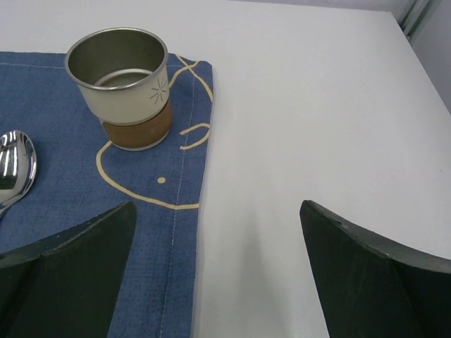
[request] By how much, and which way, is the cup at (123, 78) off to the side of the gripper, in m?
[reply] left by 0.091
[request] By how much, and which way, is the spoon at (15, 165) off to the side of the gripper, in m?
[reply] left by 0.171
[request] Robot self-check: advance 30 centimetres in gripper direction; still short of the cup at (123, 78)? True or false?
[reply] false
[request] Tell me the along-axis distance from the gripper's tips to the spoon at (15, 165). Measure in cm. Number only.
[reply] 7.0
